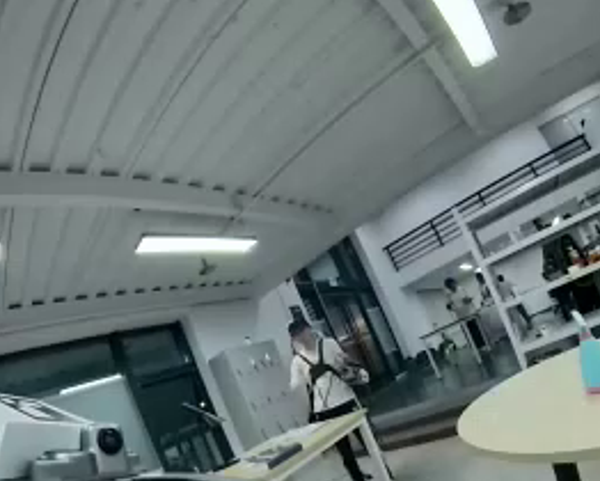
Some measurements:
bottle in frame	Yes
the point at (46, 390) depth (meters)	3.1
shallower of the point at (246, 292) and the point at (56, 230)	point at (56, 230)
